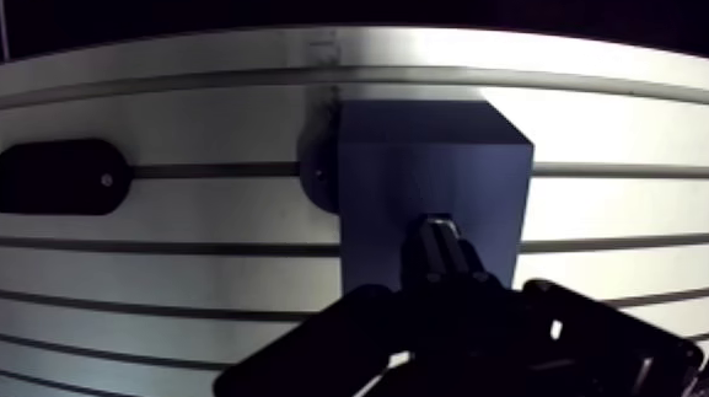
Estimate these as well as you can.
Depth reading at the spot at pixel 398,192? Roughly is fine.

7 inches

The bolt seen at 435,239 is how far from the spot at pixel 173,123? Roughly is fine.

6 inches

If you measured from the camera, would the blue block seen at 386,165 or the spot at pixel 687,243 be closer?

The blue block seen at 386,165

Is the spot at pixel 173,123 or the bolt seen at 435,239 the nearer one?

The bolt seen at 435,239

how far is it the spot at pixel 69,380 to the blue block seen at 386,165
Roughly is fine.

14 inches

